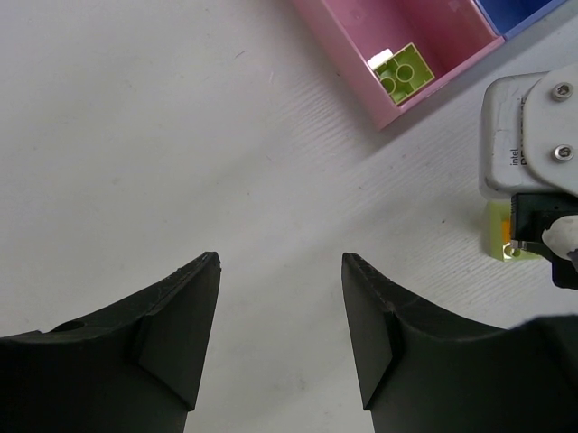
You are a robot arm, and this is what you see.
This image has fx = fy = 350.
How far forward until the jaws are level with the lime green brick near [406, 72]? Report lengths in millimetres. Approx. 169 mm.
Do we move right or left to line up with the lime green brick near [406, 72]? I'm going with right.
